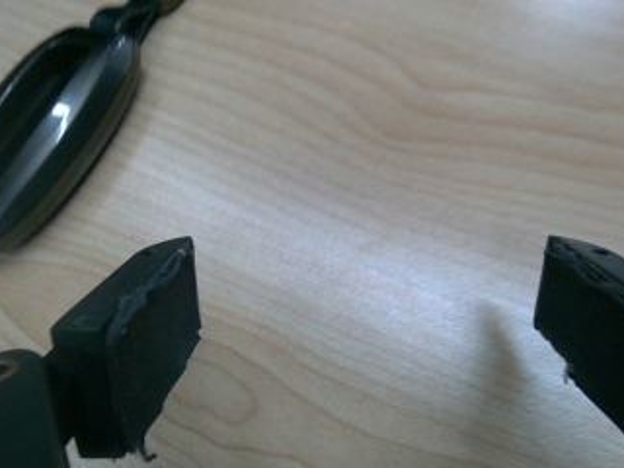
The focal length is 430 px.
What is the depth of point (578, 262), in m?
0.08
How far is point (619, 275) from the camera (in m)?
0.07
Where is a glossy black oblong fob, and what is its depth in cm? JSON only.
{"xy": [26, 155], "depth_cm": 12.8}
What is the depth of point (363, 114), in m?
0.15
